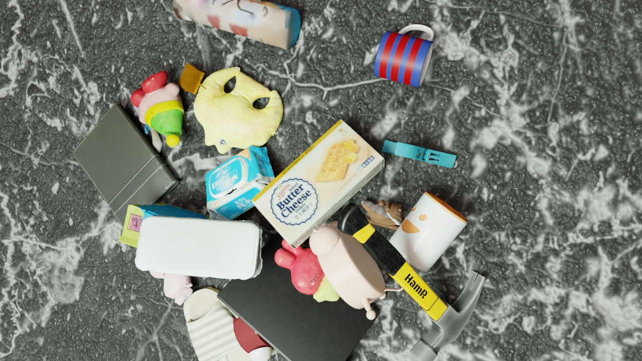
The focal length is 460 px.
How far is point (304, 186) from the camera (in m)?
0.74
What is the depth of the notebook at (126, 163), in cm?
93.0
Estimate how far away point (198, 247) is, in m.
0.71
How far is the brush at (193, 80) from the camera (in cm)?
84.9
